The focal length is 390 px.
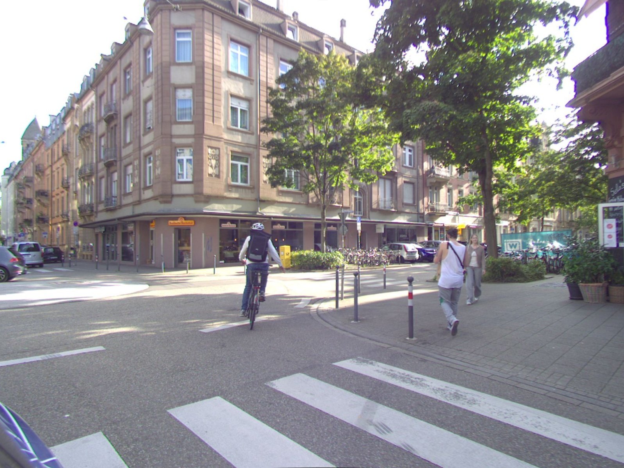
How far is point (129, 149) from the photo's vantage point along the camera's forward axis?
28.4 m

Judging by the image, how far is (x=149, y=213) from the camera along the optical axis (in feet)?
73.1

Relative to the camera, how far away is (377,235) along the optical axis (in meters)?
33.8

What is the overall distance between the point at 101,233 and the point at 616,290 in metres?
35.0

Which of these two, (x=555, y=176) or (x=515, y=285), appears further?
(x=555, y=176)

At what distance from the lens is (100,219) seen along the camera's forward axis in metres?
33.9

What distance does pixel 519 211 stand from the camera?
48827 millimetres

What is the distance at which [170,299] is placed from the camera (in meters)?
10.3

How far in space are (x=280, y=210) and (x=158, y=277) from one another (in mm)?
10611

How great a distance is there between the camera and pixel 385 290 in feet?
40.9

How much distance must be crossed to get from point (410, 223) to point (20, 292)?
2952cm

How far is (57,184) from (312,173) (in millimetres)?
40692

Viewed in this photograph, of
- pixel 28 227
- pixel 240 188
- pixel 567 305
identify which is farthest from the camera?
pixel 28 227

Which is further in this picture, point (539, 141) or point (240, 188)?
point (240, 188)

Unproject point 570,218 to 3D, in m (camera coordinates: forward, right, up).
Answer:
(70.24, 47.76, 2.80)

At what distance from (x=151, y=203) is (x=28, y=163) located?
5867cm

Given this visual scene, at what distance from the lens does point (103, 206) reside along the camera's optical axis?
3346 centimetres

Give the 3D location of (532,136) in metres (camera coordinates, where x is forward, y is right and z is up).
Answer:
(14.34, 8.33, 3.56)

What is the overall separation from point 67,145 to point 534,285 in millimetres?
49355

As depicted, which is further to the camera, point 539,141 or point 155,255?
point 155,255

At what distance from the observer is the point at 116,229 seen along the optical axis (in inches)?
1283

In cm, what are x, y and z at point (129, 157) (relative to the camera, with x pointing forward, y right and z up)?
(2840, -1310, 534)

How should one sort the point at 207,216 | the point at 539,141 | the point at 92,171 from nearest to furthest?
1. the point at 539,141
2. the point at 207,216
3. the point at 92,171
